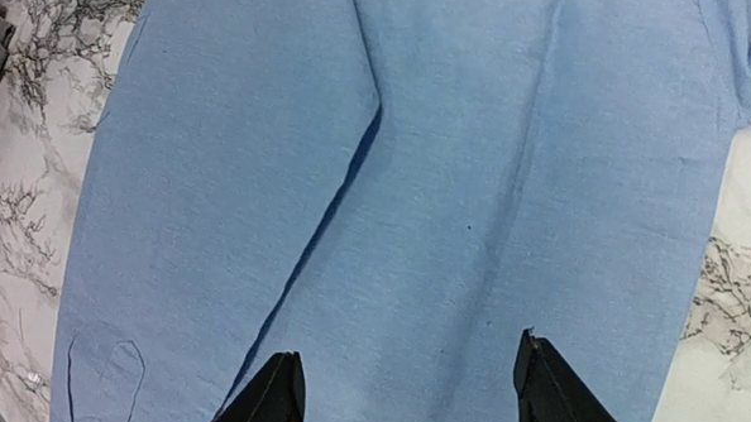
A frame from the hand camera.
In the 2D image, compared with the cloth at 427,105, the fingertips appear lower.
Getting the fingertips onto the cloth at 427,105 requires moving 2 cm right, 2 cm up and 13 cm forward.
